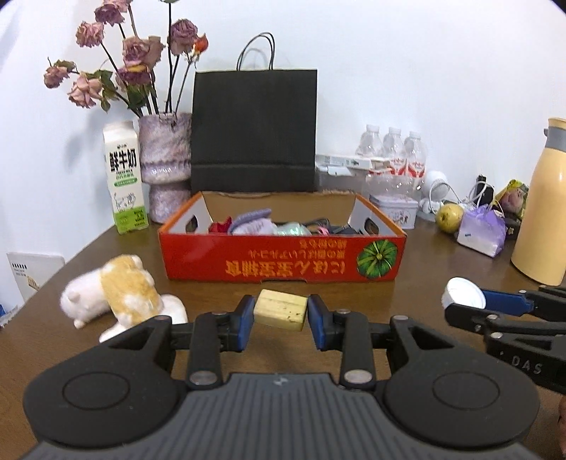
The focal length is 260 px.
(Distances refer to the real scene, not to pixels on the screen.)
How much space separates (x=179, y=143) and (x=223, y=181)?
0.406 feet

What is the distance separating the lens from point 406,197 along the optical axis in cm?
55.8

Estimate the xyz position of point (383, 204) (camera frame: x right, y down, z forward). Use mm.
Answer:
(217, -67, 532)

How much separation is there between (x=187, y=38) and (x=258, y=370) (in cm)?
50.2

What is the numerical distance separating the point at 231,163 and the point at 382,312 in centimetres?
39.2

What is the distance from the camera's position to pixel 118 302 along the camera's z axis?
21.7 centimetres

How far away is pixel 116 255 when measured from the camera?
15.64 inches

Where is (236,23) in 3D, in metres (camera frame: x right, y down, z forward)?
(-0.110, -0.514, 0.478)

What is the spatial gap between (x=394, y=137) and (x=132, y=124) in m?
0.61

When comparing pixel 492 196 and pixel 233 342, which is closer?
pixel 233 342

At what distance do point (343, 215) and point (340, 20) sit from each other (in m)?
0.50

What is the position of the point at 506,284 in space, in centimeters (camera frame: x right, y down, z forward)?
(38.3, 8.3, 32.4)

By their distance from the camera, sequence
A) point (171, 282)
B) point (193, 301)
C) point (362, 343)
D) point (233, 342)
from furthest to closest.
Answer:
point (171, 282) → point (193, 301) → point (233, 342) → point (362, 343)

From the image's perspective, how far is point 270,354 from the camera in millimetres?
230

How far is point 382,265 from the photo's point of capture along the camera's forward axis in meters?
0.34

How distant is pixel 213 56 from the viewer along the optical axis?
51.0 centimetres

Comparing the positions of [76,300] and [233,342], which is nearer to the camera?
[233,342]

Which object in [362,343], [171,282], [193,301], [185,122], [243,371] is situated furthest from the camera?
[185,122]

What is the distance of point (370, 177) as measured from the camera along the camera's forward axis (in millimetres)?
590

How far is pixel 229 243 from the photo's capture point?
316 mm

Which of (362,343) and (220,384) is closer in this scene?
(220,384)

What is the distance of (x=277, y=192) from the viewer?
1.718ft

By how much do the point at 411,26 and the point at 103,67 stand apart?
0.84 meters
